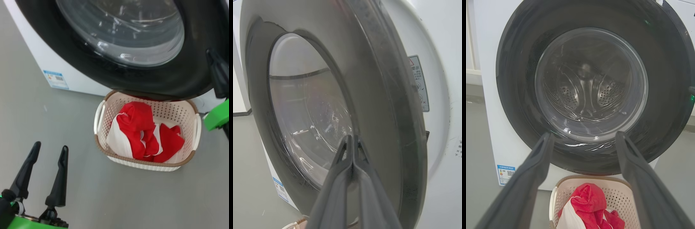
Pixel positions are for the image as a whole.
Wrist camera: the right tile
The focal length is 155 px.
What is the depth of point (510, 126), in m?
0.497
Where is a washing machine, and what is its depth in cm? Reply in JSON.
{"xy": [505, 152], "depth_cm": 54.9}
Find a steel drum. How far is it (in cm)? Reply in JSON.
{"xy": [587, 92], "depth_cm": 49.0}
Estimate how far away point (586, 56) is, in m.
0.429
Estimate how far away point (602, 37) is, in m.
0.378
